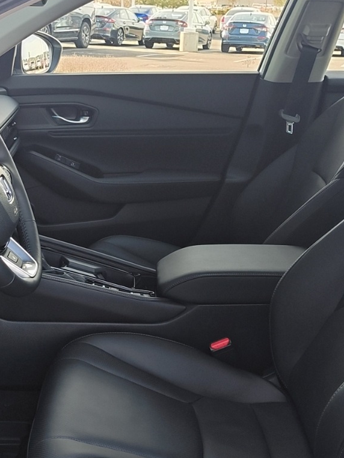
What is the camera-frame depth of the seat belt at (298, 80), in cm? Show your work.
Opposite edges: (309, 43), (286, 133)
Actual size parallel to the image plane ≈ 26.9 cm
Apparent size = √((309 − 286)² + (133 − 43)²) = 93 px
Focal length ≈ 690 px
Distance = focal length × actual size ÷ apparent size = 690 × 26.9 ÷ 93 = 199.6 cm
